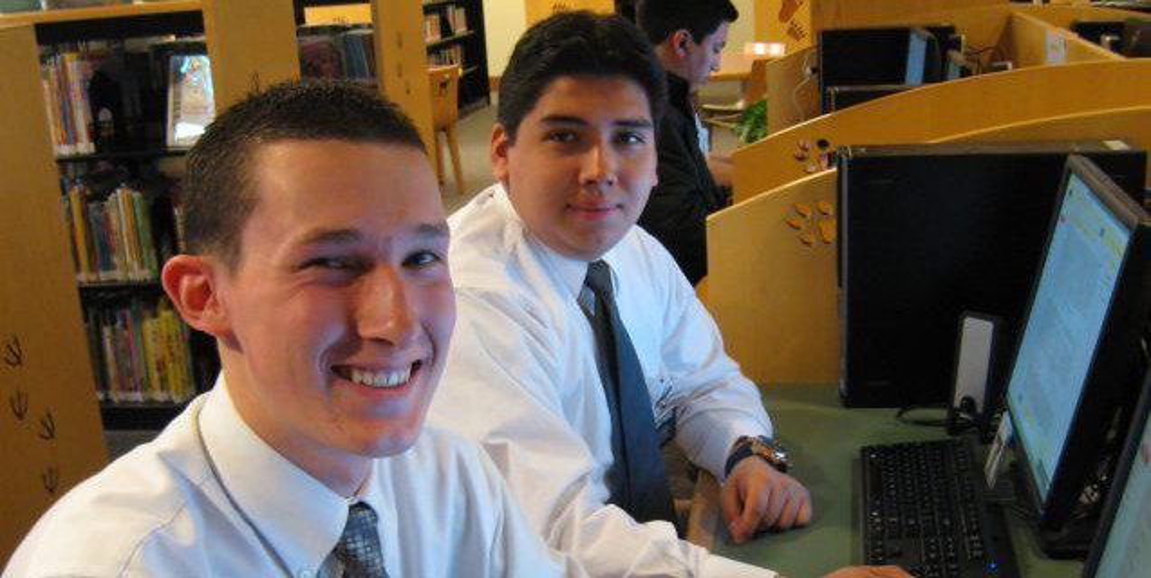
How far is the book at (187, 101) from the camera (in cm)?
378.1
